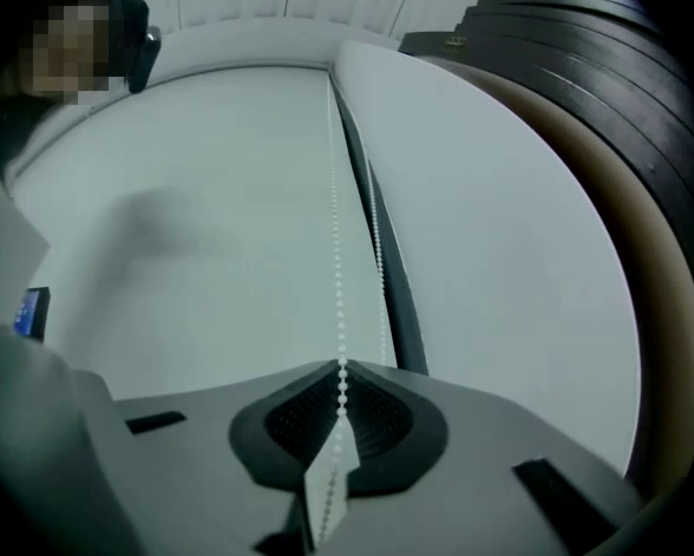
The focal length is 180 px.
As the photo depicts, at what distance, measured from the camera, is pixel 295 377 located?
0.268 feet

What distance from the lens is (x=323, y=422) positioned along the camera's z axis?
0.086 meters

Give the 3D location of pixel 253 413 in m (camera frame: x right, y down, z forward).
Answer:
(-0.033, 0.048, 0.050)

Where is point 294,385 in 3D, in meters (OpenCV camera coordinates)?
(-0.024, 0.050, 0.073)

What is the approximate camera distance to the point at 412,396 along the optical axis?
0.210ft

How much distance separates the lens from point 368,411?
7.9 cm

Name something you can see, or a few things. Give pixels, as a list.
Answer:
- beads (338, 270)

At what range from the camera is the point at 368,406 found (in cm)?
8.0

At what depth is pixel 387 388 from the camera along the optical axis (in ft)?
0.232

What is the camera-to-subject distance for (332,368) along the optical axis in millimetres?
95

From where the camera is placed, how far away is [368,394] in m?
0.080

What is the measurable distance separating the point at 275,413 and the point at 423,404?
5.7cm
